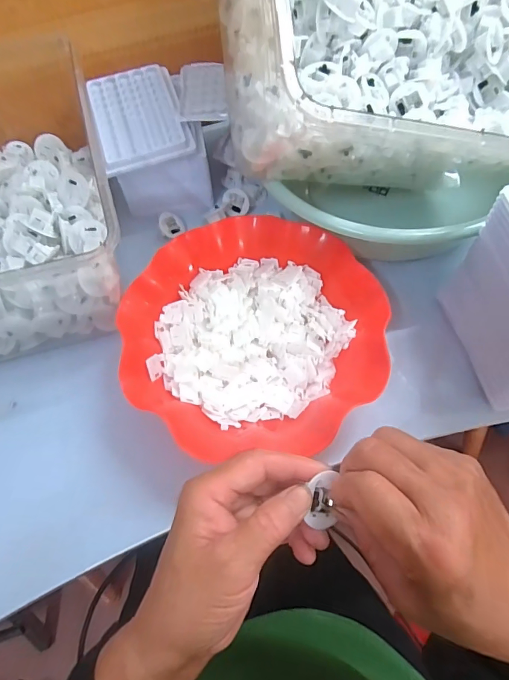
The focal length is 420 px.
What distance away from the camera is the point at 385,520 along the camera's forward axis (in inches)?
7.65

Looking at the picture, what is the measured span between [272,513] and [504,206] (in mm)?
272

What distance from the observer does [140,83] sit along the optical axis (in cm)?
46.1

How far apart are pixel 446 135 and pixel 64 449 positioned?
16.54 inches

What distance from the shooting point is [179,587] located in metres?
0.212

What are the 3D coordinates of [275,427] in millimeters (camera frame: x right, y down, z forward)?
(18, 75, 365)

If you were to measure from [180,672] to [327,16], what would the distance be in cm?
46.5

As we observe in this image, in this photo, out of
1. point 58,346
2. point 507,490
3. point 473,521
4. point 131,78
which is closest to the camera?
point 473,521

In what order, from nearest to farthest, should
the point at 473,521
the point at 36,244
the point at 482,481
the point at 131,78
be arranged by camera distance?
the point at 473,521, the point at 482,481, the point at 36,244, the point at 131,78

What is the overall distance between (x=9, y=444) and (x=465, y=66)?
21.44 inches

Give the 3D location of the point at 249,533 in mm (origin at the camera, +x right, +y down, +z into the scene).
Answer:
(-3, 99, 218)

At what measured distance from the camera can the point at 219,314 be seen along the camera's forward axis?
15.67 inches

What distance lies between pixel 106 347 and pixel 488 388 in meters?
0.355

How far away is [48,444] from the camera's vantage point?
1.269 ft

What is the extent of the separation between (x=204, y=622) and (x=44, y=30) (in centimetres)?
53.5

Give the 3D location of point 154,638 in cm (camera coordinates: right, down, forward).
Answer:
(-5.0, 14.8, 21.1)

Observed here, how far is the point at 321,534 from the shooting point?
24.3 centimetres

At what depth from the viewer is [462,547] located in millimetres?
181

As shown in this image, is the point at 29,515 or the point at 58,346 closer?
the point at 29,515

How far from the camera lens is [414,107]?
0.377 metres

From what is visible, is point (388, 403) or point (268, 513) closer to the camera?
point (268, 513)

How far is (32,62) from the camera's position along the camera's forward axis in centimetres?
45.1
